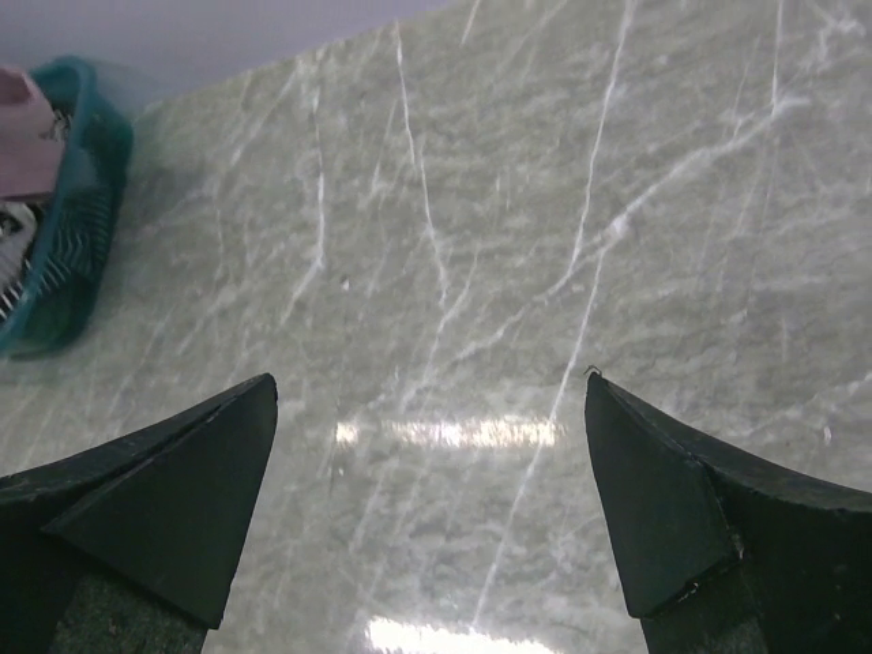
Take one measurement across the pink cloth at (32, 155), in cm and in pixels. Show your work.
Real span ≈ 11.6 cm
Edge pixels: (32, 79), (32, 199)
Span in the image = 199 − 79 = 120 px
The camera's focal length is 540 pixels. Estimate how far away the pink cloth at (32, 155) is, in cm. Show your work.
Depth = focal length × real span ÷ span in the image = 540 × 11.6 ÷ 120 = 52.2 cm
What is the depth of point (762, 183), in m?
0.362
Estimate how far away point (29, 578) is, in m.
0.064
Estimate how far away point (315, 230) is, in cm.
50.6
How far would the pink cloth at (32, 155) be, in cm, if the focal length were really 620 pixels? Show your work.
Depth = focal length × real span ÷ span in the image = 620 × 11.6 ÷ 120 = 59.9 cm
